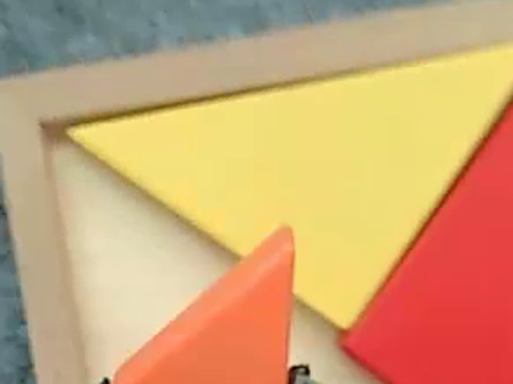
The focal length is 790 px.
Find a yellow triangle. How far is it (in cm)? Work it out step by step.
Position in the image: (348, 159)
Endpoints: (304, 83), (350, 325)
Apparent size = sqrt((350 - 304)^2 + (325 - 83)^2) = 246 px
Real size: about 4.9 cm
Distance = focal length * real size / apparent size = 790 * 4.9 / 246 = 15.7 cm
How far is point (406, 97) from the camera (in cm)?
15.8
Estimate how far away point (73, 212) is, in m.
0.170
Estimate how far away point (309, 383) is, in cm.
12.1
